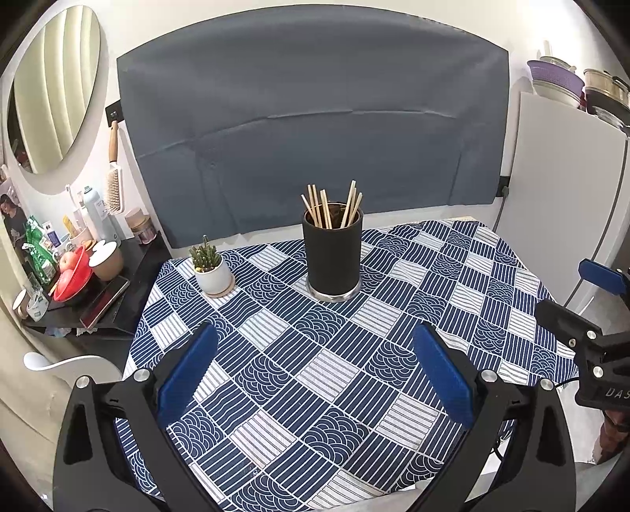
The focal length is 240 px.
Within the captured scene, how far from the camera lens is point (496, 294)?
0.433 metres

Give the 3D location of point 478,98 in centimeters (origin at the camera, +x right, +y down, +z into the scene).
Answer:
(51.0, -49.0, 50.1)

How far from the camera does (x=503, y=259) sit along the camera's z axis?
0.512 meters

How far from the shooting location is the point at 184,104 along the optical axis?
44.0cm

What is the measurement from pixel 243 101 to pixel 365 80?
0.987ft

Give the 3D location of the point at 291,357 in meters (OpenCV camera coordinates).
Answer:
(-0.038, 0.170, 0.385)

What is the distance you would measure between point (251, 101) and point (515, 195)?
3.167 feet

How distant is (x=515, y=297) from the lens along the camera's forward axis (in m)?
0.416

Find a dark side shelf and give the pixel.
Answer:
(95, 288)

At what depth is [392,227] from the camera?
0.666m

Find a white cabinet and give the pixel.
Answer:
[563, 189]

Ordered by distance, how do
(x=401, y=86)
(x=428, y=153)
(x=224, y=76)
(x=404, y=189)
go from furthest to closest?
(x=404, y=189) → (x=428, y=153) → (x=401, y=86) → (x=224, y=76)

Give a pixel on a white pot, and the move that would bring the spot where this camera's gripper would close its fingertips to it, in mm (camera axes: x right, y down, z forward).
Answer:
[210, 268], offset (-218, -10, 348)

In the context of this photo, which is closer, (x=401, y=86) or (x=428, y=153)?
(x=401, y=86)

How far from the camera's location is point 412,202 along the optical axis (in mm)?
710

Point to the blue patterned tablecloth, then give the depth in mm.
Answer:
(354, 354), 380 mm

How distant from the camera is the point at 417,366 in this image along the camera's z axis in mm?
346

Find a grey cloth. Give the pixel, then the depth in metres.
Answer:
[315, 130], 0.541 metres

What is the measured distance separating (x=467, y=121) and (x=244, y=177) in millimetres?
685

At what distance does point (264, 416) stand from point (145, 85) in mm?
757

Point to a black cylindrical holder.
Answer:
(333, 256)

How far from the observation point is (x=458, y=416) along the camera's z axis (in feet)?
0.200

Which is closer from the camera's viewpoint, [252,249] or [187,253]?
[252,249]
